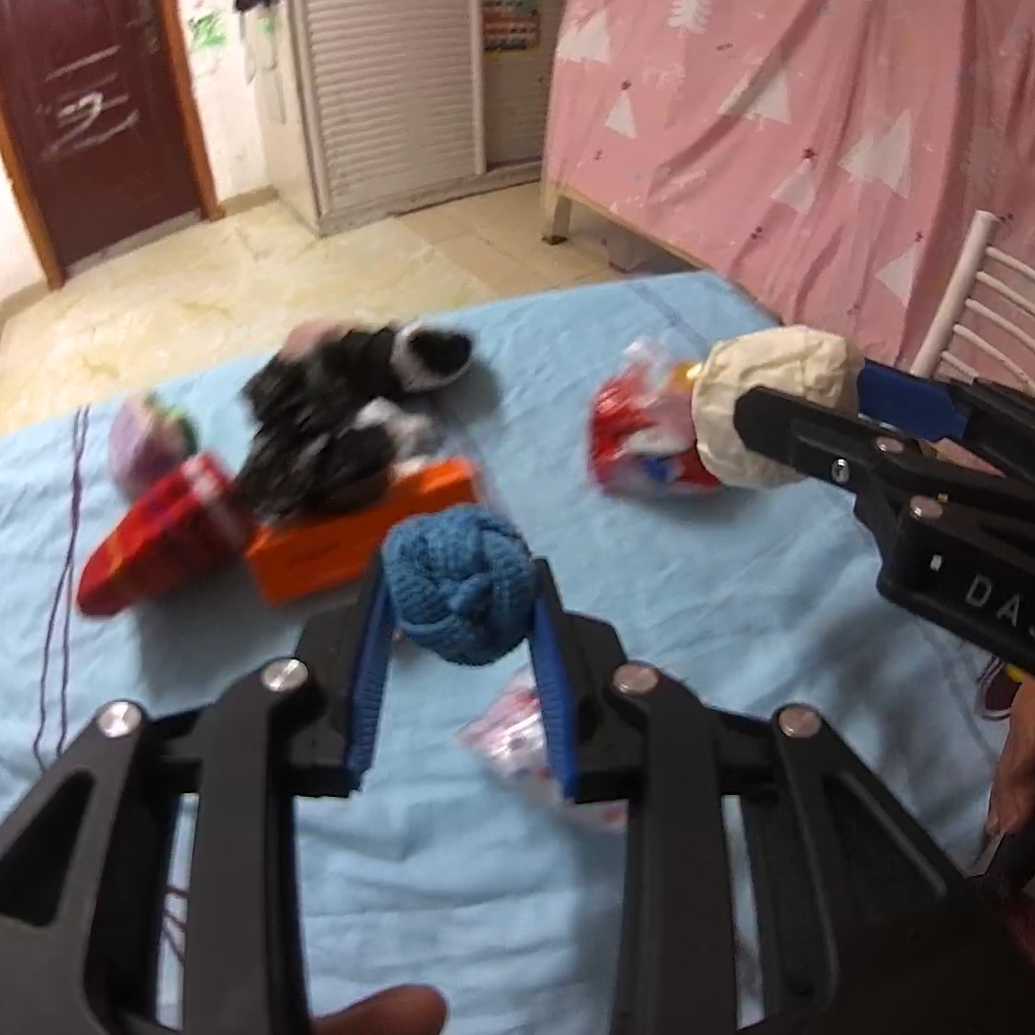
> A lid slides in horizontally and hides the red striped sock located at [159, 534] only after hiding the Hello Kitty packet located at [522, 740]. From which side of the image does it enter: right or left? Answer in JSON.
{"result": "right"}
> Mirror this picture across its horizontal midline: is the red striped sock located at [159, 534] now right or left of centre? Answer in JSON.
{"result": "left"}
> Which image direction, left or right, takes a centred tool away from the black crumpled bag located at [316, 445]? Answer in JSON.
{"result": "right"}
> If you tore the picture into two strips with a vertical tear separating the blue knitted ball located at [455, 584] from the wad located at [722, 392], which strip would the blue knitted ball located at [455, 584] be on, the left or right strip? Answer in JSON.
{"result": "left"}
